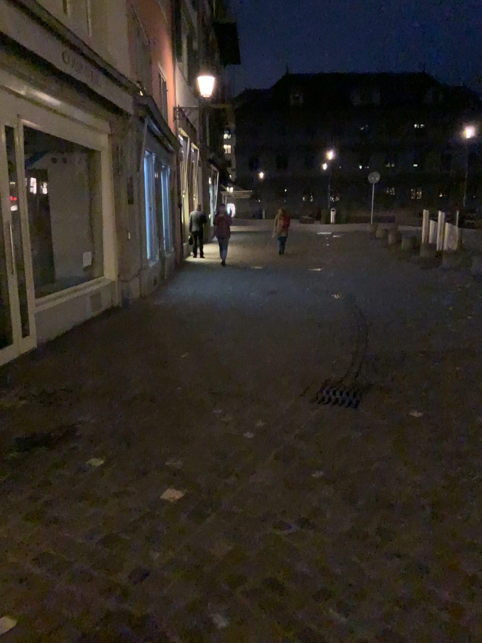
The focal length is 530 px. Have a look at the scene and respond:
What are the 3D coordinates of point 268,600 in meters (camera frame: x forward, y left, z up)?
(1.89, -0.10, -1.01)

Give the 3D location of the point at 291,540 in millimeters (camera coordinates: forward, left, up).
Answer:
(2277, -219, -963)

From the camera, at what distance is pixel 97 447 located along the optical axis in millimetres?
3227

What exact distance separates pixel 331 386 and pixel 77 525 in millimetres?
2617

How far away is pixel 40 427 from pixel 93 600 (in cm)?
185

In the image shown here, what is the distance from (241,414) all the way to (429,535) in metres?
1.74

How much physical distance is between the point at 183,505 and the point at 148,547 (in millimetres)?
366

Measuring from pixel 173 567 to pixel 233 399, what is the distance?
2106 millimetres

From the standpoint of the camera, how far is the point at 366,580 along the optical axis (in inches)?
79.4

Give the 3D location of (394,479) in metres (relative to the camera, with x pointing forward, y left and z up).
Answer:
(2.85, -0.83, -0.88)

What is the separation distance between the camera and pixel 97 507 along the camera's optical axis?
2.54 metres

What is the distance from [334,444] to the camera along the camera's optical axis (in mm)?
3330

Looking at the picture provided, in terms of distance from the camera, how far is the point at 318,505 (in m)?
2.58

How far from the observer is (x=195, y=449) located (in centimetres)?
321

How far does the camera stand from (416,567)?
2096 mm

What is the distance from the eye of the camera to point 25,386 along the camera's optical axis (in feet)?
14.3

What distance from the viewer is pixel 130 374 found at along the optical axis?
4.75m
